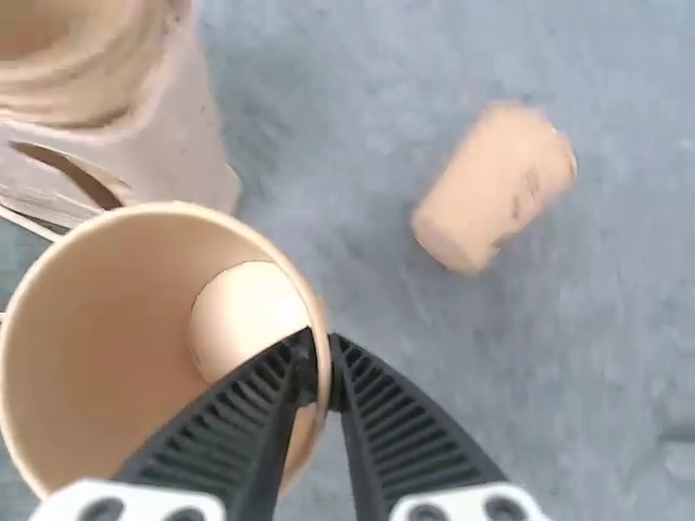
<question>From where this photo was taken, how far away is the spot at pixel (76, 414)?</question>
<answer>0.143 m</answer>
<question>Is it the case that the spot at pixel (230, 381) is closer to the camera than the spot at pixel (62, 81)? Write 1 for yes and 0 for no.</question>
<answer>1</answer>
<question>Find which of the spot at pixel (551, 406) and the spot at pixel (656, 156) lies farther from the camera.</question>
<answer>the spot at pixel (656, 156)</answer>
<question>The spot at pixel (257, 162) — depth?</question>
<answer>0.333 m</answer>
